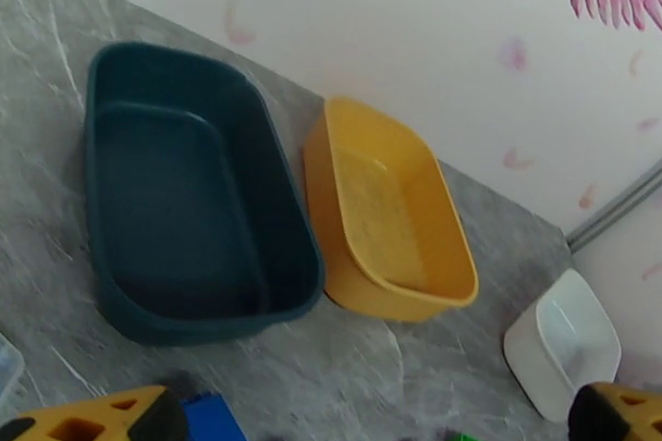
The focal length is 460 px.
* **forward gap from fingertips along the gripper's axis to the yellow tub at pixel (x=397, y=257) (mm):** 343
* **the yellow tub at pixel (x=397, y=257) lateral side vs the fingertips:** right
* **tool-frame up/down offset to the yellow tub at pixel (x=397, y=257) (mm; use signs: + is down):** 203
